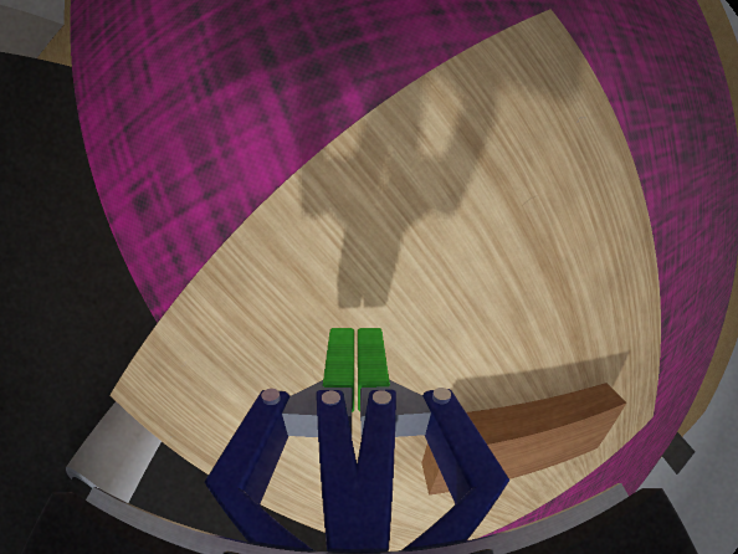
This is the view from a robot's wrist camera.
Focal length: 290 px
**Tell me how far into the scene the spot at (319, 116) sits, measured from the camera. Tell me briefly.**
Estimated at 8.6 cm.

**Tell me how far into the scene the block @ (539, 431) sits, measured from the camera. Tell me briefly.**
Estimated at 11.4 cm.

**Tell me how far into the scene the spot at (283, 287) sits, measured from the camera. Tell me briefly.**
Estimated at 10.5 cm.

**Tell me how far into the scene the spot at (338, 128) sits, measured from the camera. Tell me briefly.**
Estimated at 8.8 cm.

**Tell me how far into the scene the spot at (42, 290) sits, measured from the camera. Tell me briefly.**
Estimated at 21.9 cm.

